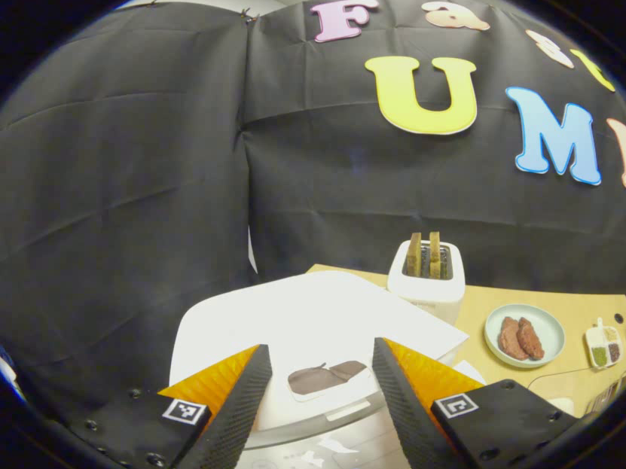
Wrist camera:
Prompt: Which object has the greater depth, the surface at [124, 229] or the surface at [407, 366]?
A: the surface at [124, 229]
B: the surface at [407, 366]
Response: A: the surface at [124, 229]

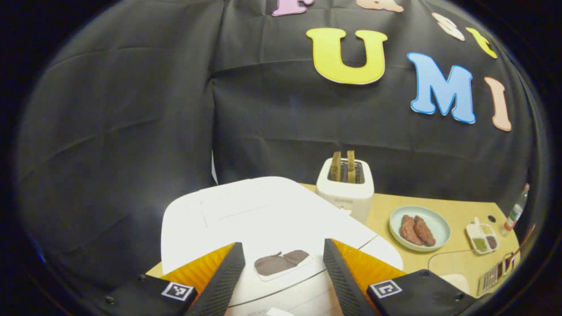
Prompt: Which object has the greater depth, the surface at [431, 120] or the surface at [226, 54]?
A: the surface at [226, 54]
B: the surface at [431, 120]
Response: A: the surface at [226, 54]

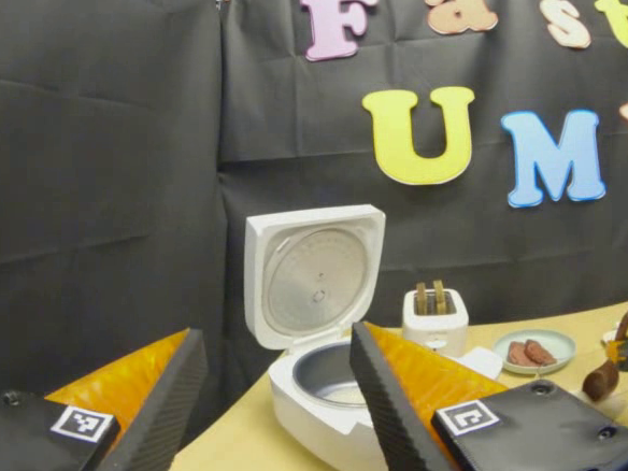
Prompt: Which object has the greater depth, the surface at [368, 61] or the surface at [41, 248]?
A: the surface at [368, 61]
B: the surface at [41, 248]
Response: A: the surface at [368, 61]

